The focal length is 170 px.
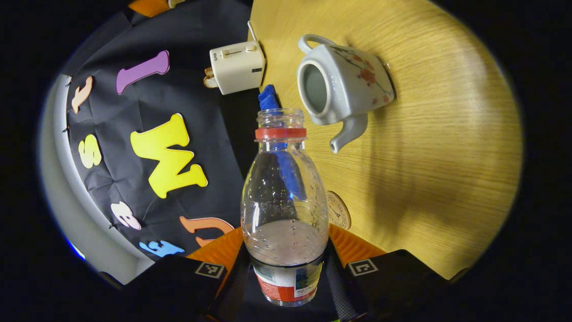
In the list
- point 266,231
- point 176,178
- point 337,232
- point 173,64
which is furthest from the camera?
point 176,178

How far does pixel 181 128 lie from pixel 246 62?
0.392 m

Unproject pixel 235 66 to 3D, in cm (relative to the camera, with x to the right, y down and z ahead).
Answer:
(-13.6, -28.1, 34.2)

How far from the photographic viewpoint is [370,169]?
0.168 metres

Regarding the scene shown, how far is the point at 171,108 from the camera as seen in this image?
48.8 cm

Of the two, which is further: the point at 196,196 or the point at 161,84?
the point at 196,196

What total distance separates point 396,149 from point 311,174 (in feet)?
0.322

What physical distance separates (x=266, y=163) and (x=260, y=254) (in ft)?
0.209

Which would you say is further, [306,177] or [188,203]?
[188,203]

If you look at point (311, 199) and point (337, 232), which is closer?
point (311, 199)

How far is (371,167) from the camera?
0.165 metres

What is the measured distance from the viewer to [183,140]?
54.4 cm

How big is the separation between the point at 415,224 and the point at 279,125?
6.58 inches

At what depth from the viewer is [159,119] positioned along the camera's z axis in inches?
19.19

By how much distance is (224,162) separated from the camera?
611 mm

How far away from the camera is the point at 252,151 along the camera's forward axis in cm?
62.4

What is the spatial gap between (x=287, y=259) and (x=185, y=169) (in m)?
0.655

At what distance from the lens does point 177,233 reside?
665mm

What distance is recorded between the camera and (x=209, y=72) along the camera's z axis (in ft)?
1.568

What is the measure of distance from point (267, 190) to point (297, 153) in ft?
0.095

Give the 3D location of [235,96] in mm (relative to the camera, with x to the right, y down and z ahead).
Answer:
(-193, -277, 546)

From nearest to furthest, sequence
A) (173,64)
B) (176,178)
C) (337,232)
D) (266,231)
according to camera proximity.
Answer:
1. (266,231)
2. (337,232)
3. (173,64)
4. (176,178)

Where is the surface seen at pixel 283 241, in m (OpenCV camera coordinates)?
(-0.002, 0.052, 0.081)
